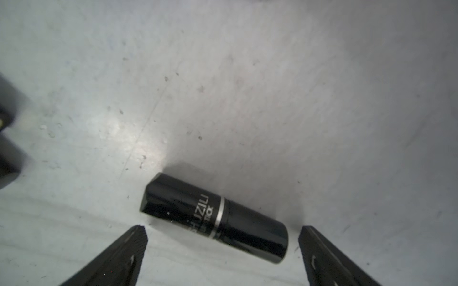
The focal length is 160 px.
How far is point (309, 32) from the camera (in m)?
0.070
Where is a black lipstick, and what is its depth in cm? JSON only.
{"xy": [174, 201], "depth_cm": 8.0}
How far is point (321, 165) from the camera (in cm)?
8.7
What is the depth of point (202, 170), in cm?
9.1
